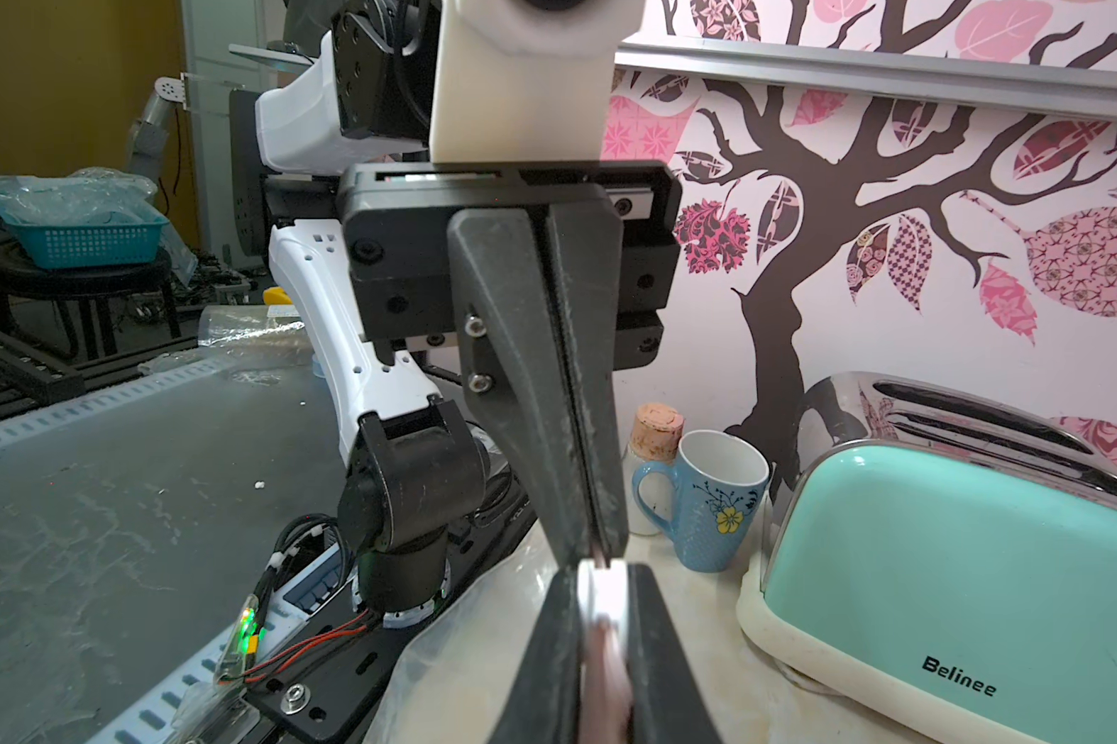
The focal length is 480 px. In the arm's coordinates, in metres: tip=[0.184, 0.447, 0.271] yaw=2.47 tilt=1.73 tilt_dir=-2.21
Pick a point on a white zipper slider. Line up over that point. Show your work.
White zipper slider: pixel (604, 589)
Going straight down, the gripper lands at: (607, 597)
Offset right in the picture ≈ -0.002 m
Offset up in the picture ≈ -0.008 m
Picture right, in the arm's axes = (cos(yaw), sin(yaw)) = (cos(2.47), sin(2.47)) = (-0.783, 0.622)
Picture up, in the arm's axes = (-sin(yaw), cos(yaw)) = (-0.622, -0.783)
Move = offset right · picture right + offset up · picture up = -0.002 · (-0.783, 0.622) + (-0.008) · (-0.622, -0.783) = (0.007, 0.005) m
Target = tip + move = (0.184, 0.447) + (0.007, 0.005) = (0.191, 0.452) m
Distance to move = √(0.007² + 0.005²) = 0.009 m
Lined up to begin with (within 0.02 m)? 0.009 < 0.02, so yes
